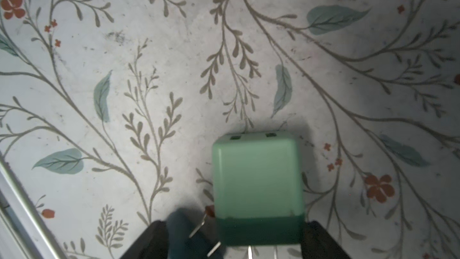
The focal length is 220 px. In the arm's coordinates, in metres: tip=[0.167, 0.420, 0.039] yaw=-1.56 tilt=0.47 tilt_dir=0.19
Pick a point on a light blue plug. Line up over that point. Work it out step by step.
Light blue plug: pixel (191, 256)
Going straight down, the gripper lands at: (239, 230)
Gap right in the picture: about -0.024 m
Gap up in the picture: about -0.016 m
Picture right, in the arm's axes = (cos(yaw), sin(yaw)) = (cos(-1.56), sin(-1.56)) = (0.011, -1.000)
Picture up, in the arm's axes = (-sin(yaw), cos(yaw)) = (1.000, 0.011)
Move = gap right * picture right + gap up * picture up = -0.024 * (0.011, -1.000) + (-0.016) * (1.000, 0.011) = (-0.016, 0.024) m
New position = tip + move = (0.167, 0.420) + (-0.016, 0.024) = (0.151, 0.444) m
Length of the move = sqrt((-0.016)^2 + 0.024^2) = 0.029 m
Lined up before the move (within 0.02 m)? 0.029 >= 0.02, so no
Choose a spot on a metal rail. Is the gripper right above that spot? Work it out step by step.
Metal rail: pixel (15, 220)
Going straight down, the gripper lands at: (239, 230)
Gap right in the picture: about -0.144 m
Gap up in the picture: about -0.015 m (measured in the arm's xy plane; from this camera angle, the point appears above the landing spot)
Picture right, in the arm's axes = (cos(yaw), sin(yaw)) = (cos(-1.56), sin(-1.56)) = (0.011, -1.000)
Picture up, in the arm's axes = (-sin(yaw), cos(yaw)) = (1.000, 0.011)
Move = gap right * picture right + gap up * picture up = -0.144 * (0.011, -1.000) + (-0.015) * (1.000, 0.011) = (-0.017, 0.144) m
New position = tip + move = (0.167, 0.420) + (-0.017, 0.144) = (0.150, 0.564) m
Length of the move = sqrt((-0.017)^2 + 0.144^2) = 0.145 m
Lined up (within 0.02 m)? 0.145 >= 0.02, so no
